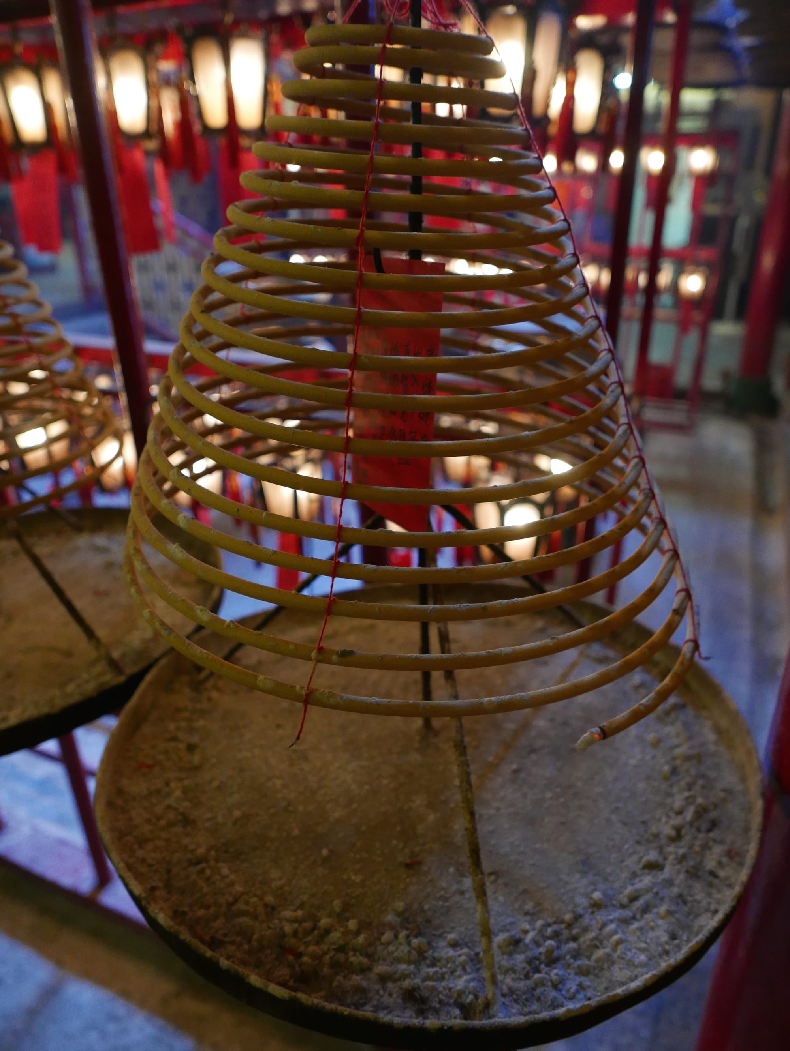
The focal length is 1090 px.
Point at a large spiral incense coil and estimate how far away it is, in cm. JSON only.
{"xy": [473, 398], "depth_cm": 72.1}
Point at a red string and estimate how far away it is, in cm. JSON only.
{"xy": [350, 381], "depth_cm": 70.8}
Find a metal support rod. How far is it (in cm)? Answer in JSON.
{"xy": [470, 818], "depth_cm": 84.4}
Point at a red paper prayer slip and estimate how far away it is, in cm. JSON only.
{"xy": [397, 386], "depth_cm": 80.0}
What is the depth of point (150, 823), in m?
0.923
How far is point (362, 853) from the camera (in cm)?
91.1
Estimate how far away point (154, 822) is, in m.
0.926
